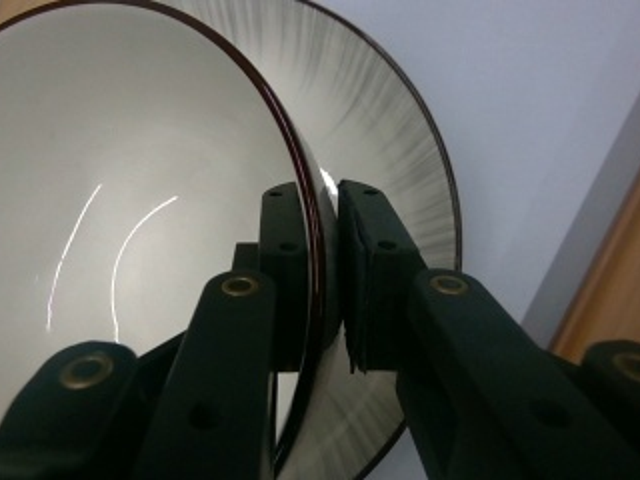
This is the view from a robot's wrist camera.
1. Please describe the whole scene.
Two dark gripper fingers sit on either side of the brown rim of a shiny, pale bowl. Beneath it is another pale round dish with grey streaks and a dark rim. The dishes are over a pale bluish surface, with wood-coloured areas at the edges of the view.
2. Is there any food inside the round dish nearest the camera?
No, the part of the dish in view is empty.
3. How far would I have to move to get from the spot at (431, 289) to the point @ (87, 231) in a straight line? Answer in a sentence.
Measured in 3D, the distance from the spot at (431, 289) to the point @ (87, 231) is 13.6 centimetres.
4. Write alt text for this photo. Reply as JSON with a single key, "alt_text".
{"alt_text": "A dark gripper closes around the brown rim of a pale bowl, with another pale, streaked dish beneath it."}
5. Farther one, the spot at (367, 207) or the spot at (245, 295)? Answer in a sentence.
Ranking the spot at (367, 207) and the spot at (245, 295) by depth, the farther comes out as the spot at (367, 207).
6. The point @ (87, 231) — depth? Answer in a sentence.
The estimated depth of the point @ (87, 231) from the camera is 15.8 centimetres.
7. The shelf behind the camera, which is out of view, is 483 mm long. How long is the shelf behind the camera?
The shelf behind the camera is 483 mm long.
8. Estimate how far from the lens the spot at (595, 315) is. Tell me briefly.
The spot at (595, 315) is at a depth of 13.2 centimetres.
